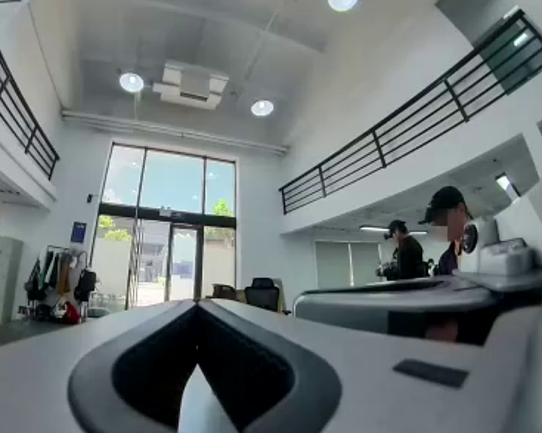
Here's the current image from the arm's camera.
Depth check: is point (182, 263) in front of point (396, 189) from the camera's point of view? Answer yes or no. no
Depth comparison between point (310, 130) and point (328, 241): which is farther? point (328, 241)
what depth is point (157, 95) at 493 cm
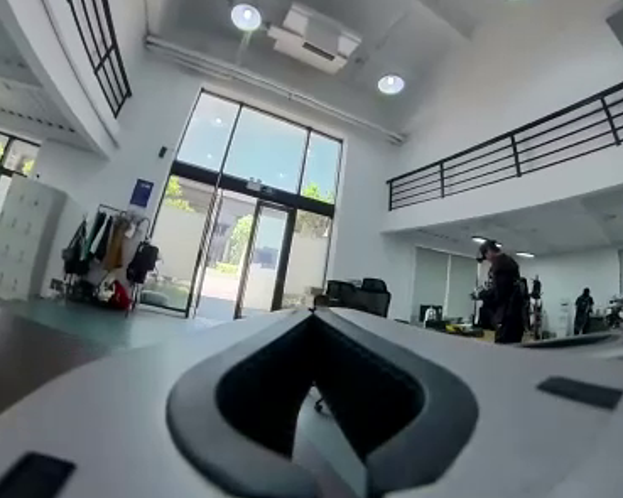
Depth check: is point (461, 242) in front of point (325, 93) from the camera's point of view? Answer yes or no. no
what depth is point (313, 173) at 557 cm
